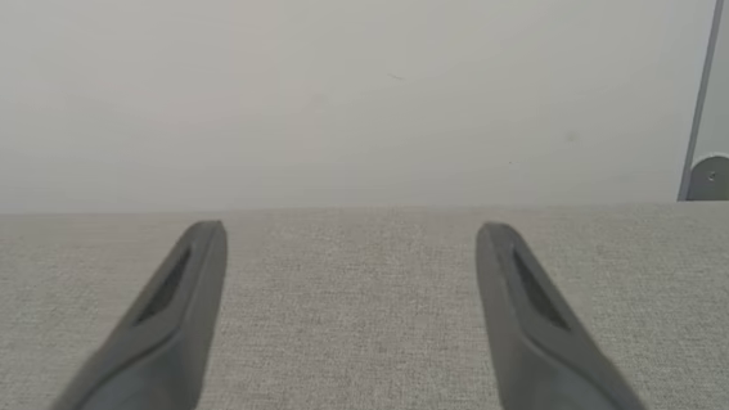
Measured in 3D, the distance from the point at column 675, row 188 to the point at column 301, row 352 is four hundred thirty-one millimetres.
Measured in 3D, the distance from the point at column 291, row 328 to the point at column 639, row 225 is two hundred ten millimetres.
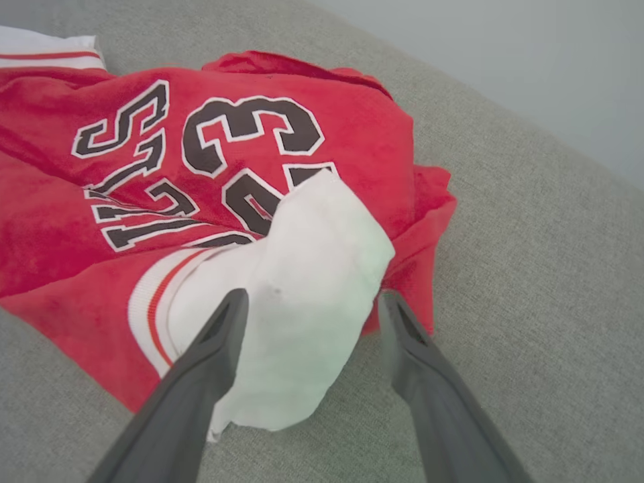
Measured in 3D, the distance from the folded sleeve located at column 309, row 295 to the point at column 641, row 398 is two hundred fourteen millimetres.
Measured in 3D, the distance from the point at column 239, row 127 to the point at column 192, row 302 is one hundred three millimetres.
